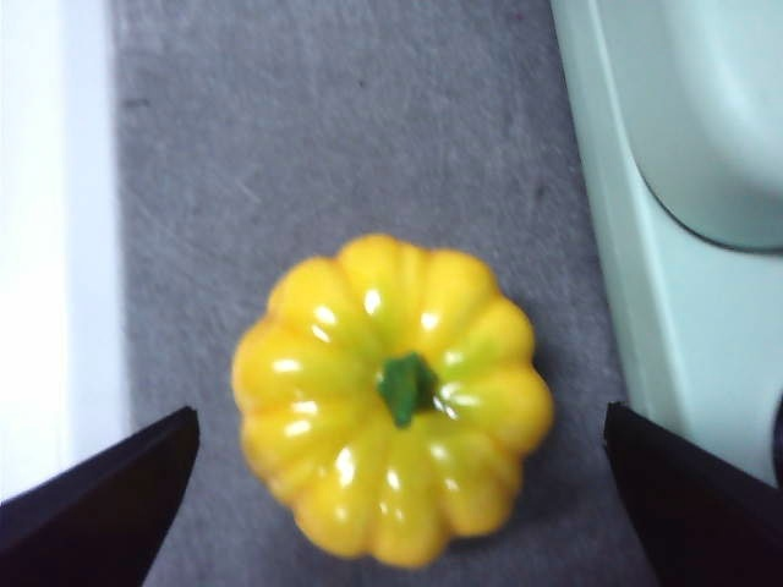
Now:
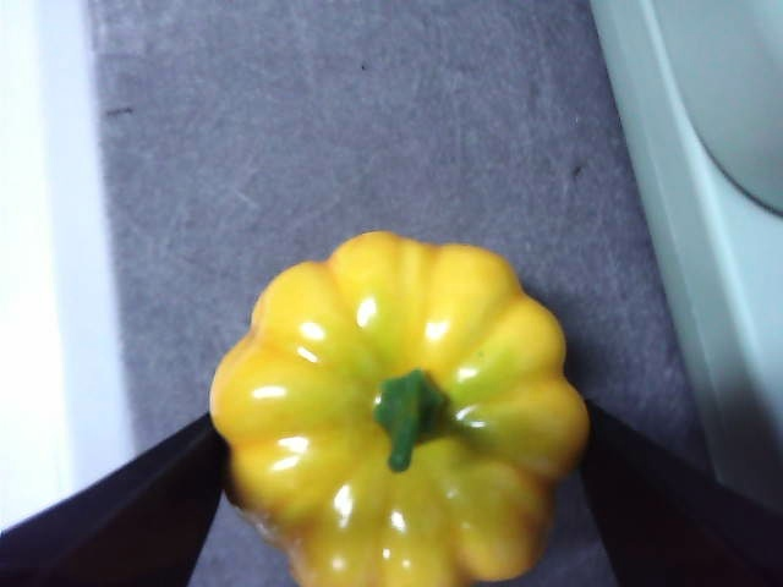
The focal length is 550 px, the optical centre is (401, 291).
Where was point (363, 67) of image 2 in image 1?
[361, 84]
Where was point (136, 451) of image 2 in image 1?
[132, 419]
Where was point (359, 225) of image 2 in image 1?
[350, 225]
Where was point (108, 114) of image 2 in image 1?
[125, 104]
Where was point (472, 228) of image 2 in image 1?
[449, 234]
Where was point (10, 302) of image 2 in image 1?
[19, 270]
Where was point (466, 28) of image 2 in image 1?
[454, 59]
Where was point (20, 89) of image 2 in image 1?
[39, 74]
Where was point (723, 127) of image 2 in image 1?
[658, 168]
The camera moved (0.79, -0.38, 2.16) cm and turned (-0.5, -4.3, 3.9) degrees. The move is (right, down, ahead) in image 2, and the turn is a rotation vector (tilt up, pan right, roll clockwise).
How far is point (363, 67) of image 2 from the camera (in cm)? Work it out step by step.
In image 1: (361, 84)
Lens distortion: small
With the camera's turn undone = (361, 84) rotated by (0.5, 4.3, -3.9) degrees = (388, 81)
Parallax in x = 388 − 363 = 25 px
Pixels from centre = 388 − 401 = -13 px
Depth = (focal length × move right − pixels from centre × move ahead) / parallax = (550 × 0.79 − (-13) × 2.16) / 25 = (434.5 − (-28.08)) / 25 = 462.58 / 25 = 18.5 cm
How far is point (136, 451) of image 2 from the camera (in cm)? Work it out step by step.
In image 1: (132, 419)
Lens distortion: small
With the camera's turn undone = (132, 419) rotated by (0.5, 4.3, -3.9) degrees = (191, 426)
Parallax in x = 191 − 136 = 55 px
Pixels from centre = 191 − 401 = -210 px
Depth = (focal length × move right − pixels from centre × move ahead) / parallax = (550 × 0.79 − (-210) × 2.16) / 55 = (434.5 − (-453.6)) / 55 = 888.1 / 55 = 16.1 cm
